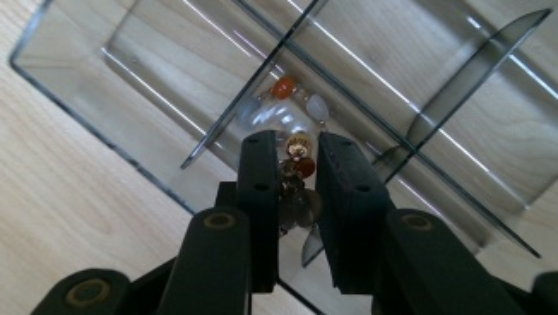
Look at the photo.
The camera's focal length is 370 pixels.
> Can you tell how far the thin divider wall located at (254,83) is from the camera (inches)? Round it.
Approximately 6 inches
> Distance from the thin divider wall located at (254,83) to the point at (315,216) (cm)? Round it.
Approximately 7 centimeters
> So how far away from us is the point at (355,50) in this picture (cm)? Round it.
Approximately 14 centimeters
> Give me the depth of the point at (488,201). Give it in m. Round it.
Approximately 0.16 meters
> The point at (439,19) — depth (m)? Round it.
Approximately 0.14 meters
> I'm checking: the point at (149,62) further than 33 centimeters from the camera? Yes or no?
No
